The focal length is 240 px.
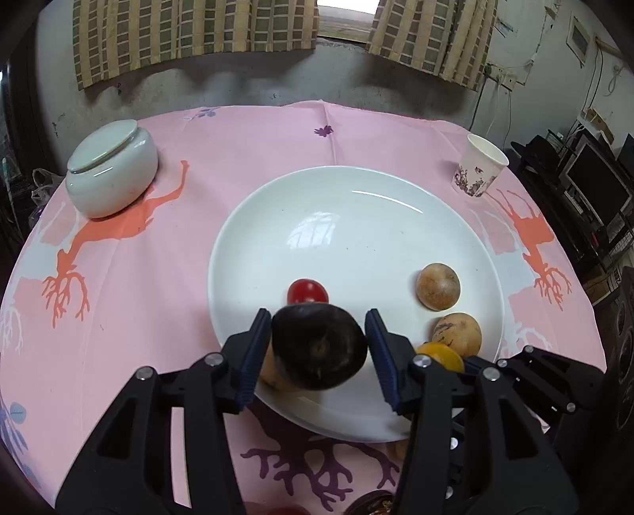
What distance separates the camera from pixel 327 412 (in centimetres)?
12.7

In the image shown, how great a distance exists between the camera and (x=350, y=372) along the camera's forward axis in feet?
0.32

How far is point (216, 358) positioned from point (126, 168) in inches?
9.84

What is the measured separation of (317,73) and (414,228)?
758 millimetres

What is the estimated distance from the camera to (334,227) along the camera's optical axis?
0.772 ft

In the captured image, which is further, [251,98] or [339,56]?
[251,98]

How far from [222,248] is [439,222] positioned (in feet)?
0.72

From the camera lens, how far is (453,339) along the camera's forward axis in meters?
0.15

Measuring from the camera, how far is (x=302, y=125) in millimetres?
354

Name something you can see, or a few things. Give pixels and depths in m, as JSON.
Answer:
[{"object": "round worktop", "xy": [246, 131], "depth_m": 0.329}, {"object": "white plate", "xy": [356, 206], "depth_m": 0.250}]

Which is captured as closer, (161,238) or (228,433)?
(228,433)

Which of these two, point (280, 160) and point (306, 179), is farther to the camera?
point (280, 160)

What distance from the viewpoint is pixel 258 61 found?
0.63 metres

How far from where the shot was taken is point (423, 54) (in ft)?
1.70

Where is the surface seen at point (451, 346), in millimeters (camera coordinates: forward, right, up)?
(146, 97, -68)

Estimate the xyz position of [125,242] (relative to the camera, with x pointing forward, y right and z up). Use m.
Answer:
(0.196, -0.200, 0.010)

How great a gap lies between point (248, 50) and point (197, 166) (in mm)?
506

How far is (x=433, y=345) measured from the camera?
12.7 cm
